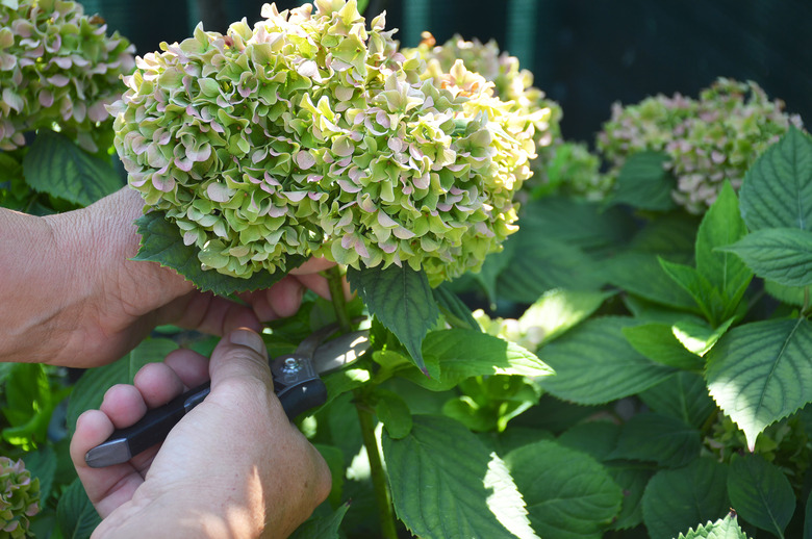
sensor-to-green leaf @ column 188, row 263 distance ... 0.619 m.
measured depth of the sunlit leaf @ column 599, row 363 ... 0.794 m.
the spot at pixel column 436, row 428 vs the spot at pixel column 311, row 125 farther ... The spot at pixel column 436, row 428.
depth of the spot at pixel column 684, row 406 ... 0.842 m.
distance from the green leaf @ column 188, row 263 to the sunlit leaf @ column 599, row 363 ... 0.338 m.
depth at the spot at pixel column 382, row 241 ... 0.597 m.
